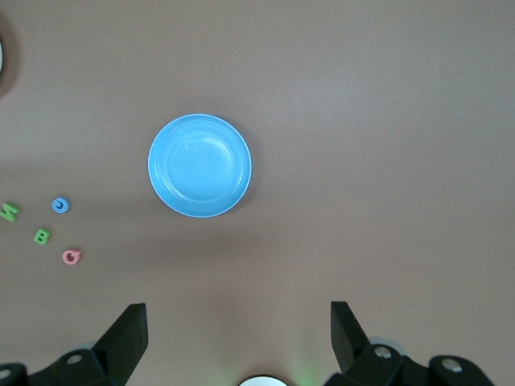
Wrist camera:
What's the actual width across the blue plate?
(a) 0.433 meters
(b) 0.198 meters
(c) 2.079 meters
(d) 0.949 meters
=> b
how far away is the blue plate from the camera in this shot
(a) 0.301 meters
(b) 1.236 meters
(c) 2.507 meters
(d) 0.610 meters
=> d
